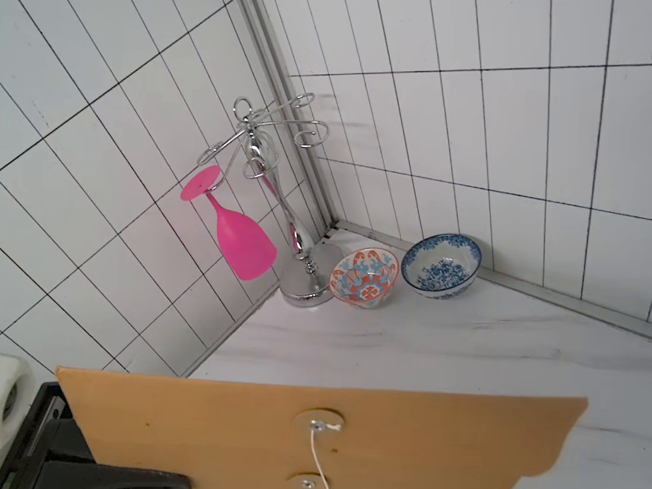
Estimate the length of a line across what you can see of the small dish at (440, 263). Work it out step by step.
Actual span ~ 11.8 cm
Opposite edges: (401, 266), (479, 266)
Span in pixels = 479 - 401 = 78 px
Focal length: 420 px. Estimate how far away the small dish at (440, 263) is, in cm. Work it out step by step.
Depth = focal length * actual span / span in pixels = 420 * 11.8 / 78 = 63.5 cm
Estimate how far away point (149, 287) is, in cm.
77.4
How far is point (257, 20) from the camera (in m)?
0.711
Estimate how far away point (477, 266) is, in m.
0.617
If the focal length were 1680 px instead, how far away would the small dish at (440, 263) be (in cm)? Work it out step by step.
Depth = focal length * actual span / span in pixels = 1680 * 11.8 / 78 = 254.2 cm
